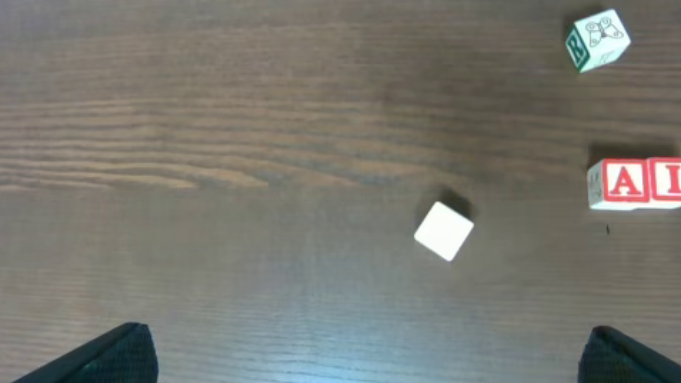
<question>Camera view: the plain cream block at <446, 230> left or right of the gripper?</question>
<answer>right</answer>
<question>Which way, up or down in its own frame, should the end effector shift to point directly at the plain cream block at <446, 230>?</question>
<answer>down</answer>
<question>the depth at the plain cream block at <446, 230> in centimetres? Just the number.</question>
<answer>31.8</answer>
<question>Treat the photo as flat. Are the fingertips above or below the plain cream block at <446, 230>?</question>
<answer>below</answer>
